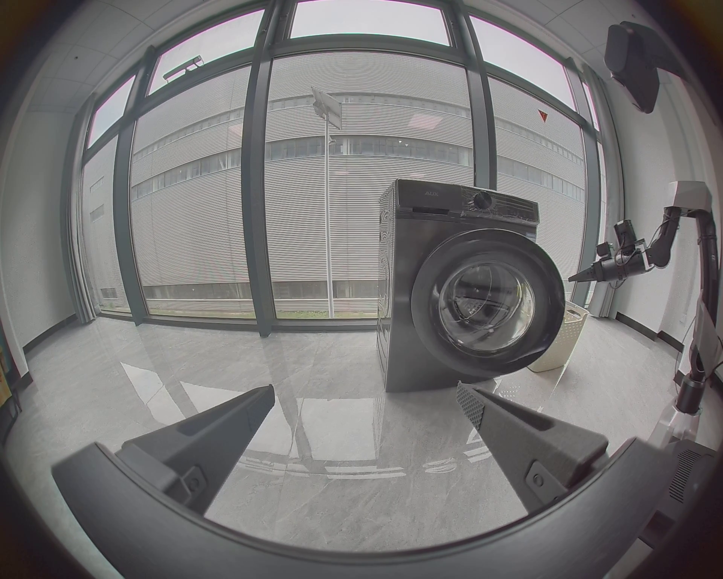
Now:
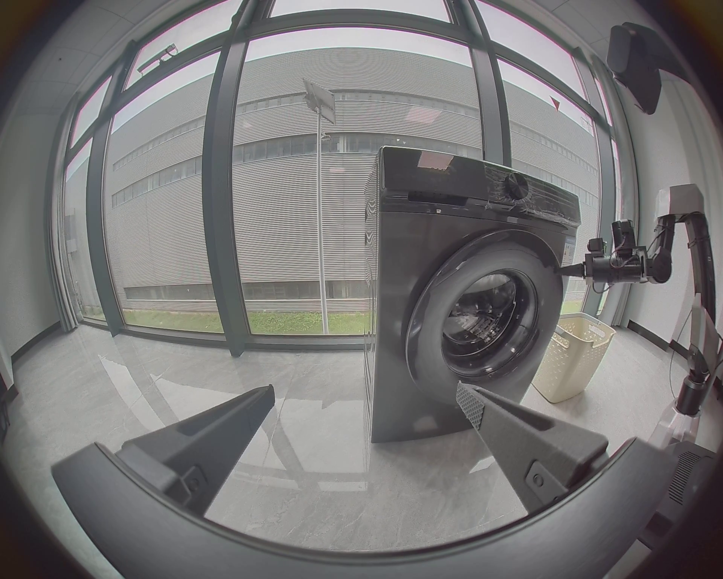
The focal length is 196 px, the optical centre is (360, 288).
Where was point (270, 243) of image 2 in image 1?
[298, 240]
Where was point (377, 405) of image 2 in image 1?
[391, 354]
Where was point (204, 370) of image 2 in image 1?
[237, 348]
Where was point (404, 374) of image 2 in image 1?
[411, 328]
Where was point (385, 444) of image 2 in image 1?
[396, 395]
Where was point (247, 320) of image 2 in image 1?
[274, 306]
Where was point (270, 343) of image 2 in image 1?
[295, 325]
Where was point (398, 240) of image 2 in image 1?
[407, 236]
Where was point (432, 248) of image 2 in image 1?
[427, 241]
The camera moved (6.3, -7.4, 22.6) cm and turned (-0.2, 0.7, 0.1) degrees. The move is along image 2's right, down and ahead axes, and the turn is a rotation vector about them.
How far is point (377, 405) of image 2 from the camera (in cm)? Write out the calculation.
Match in image 1: (391, 354)
Lens distortion: too large to triangulate
Depth ~ 48.2 cm
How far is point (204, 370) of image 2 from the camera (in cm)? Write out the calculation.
Match in image 1: (237, 348)
Lens distortion: too large to triangulate
Depth ~ 84.2 cm
